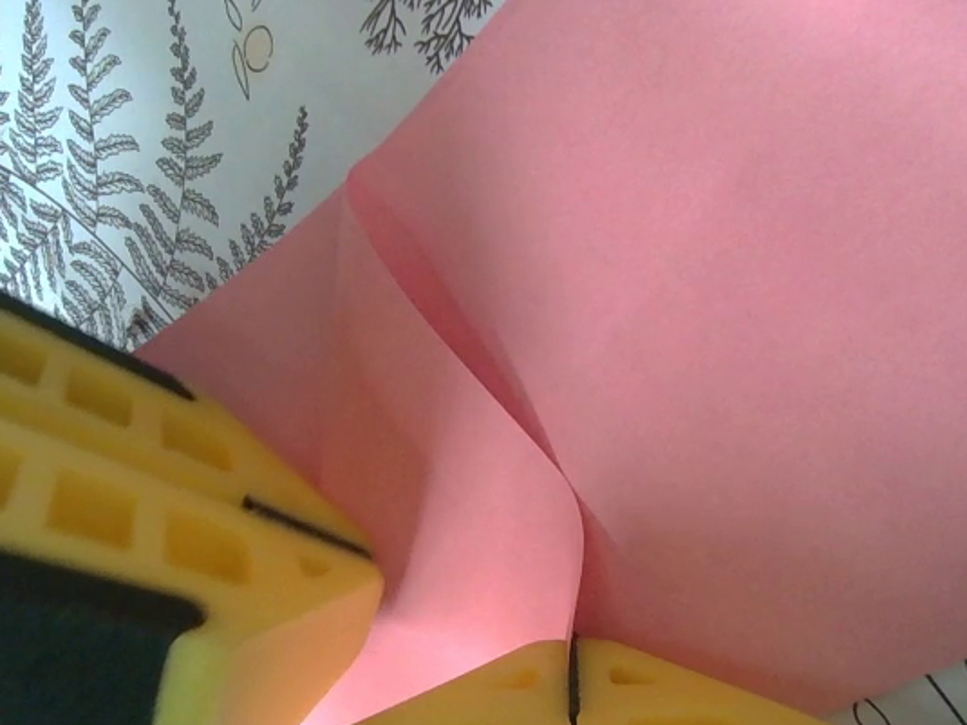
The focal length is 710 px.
What's the approach-axis offset to the pink sheet @ (779, 243) from the fingertips in millimetres?

About 10 millimeters.

Say whether the arm needs to shift left or right to align with the pink sheet @ (779, 243).

Right for the pink sheet @ (779, 243).

Is the pink sheet @ (779, 243) higher or lower than the gripper's aim point in the wrist camera, and by what distance in millimetres?

The pink sheet @ (779, 243) is 55 millimeters up.

